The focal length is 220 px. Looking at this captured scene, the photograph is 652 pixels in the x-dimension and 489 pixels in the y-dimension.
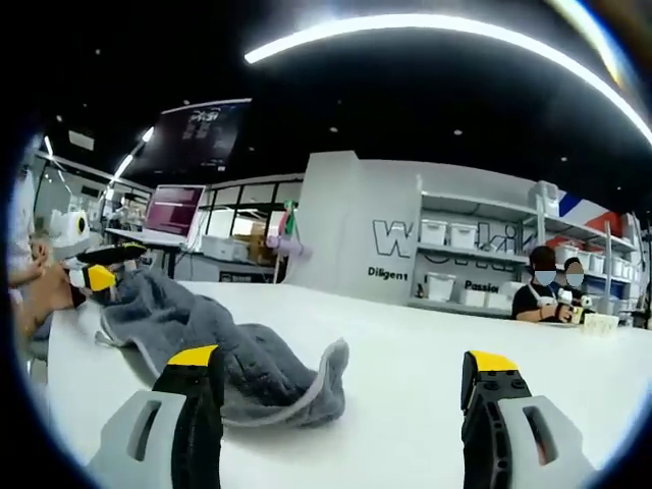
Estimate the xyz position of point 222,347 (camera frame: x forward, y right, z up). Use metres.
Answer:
(0.199, -0.129, -0.103)

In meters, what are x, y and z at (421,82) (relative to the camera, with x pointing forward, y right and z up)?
(1.582, 0.854, 1.806)

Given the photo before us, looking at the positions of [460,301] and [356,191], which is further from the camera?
[356,191]

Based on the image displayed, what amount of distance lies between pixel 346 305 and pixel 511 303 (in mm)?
2000

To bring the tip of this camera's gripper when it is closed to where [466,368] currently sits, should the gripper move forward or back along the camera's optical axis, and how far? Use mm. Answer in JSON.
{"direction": "back", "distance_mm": 41}

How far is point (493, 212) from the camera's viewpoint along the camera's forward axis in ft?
6.84

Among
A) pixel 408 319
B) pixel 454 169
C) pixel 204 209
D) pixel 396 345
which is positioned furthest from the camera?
pixel 204 209

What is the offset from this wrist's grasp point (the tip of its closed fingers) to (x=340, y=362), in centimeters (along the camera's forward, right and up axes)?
(5.4, -1.0, -4.3)

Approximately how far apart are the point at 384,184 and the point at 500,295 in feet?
6.92

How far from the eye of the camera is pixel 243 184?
4.67 m

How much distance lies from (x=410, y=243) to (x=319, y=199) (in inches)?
56.33

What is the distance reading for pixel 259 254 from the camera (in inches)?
117.05

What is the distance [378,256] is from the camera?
9.294 feet

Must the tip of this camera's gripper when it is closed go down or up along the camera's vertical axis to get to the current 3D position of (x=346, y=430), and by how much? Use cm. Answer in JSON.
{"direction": "down", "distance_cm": 10.3}

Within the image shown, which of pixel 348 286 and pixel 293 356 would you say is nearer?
pixel 293 356

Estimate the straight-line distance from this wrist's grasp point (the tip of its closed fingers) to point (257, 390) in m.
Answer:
0.12

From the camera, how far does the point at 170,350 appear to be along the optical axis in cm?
17.3

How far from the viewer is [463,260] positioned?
96.20 inches

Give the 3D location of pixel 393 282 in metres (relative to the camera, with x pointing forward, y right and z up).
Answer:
(2.729, 0.708, -0.355)

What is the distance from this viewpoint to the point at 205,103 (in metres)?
0.67

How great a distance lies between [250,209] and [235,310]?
451.8 centimetres

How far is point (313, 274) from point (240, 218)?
106.81 inches

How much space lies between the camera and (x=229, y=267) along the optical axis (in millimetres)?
2214

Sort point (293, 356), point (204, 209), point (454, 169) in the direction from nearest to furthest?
point (293, 356) < point (454, 169) < point (204, 209)

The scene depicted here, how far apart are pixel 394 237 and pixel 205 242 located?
8.130 feet

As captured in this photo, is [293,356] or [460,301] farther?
[460,301]

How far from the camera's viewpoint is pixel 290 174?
4239 millimetres
